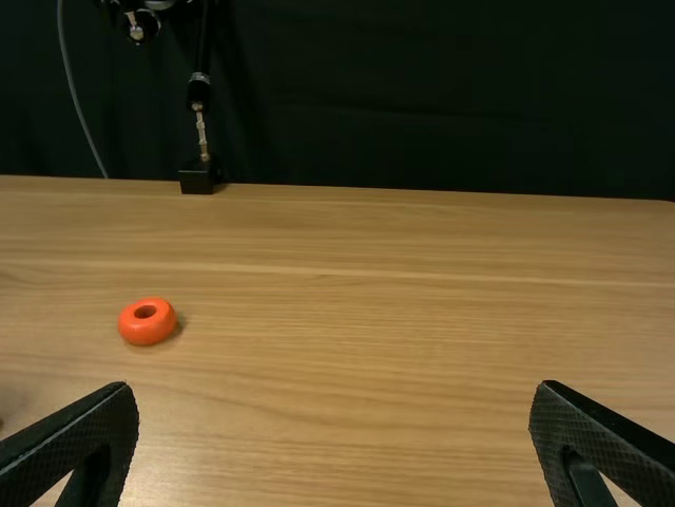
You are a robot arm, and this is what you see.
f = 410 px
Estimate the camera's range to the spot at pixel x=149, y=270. roughly 16.4 in
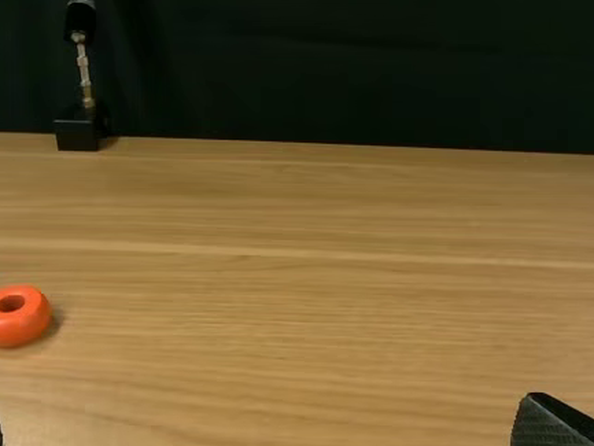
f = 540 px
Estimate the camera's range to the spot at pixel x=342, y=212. roughly 19.0 in
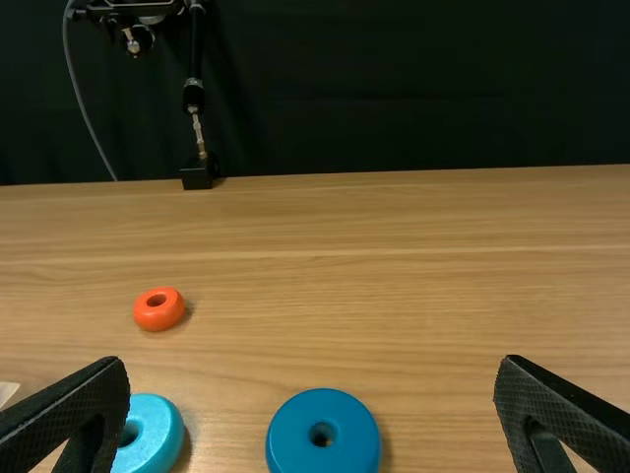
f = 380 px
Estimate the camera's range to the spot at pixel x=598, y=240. roughly 16.0 in
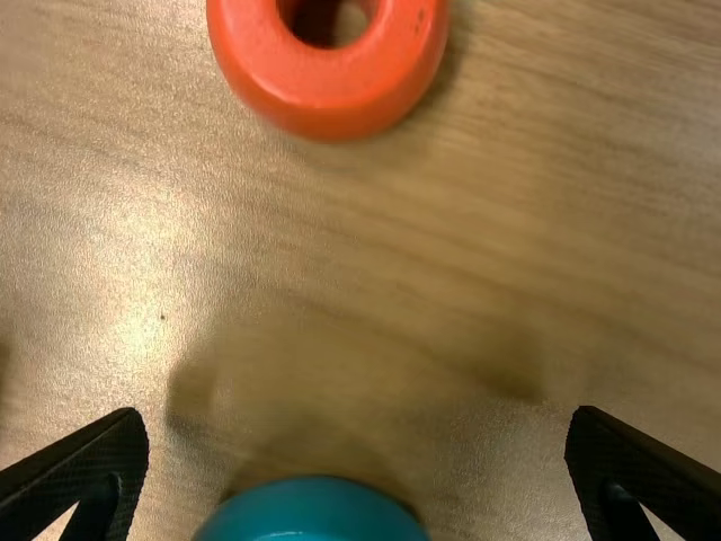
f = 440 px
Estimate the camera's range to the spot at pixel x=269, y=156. roughly 3.7 in
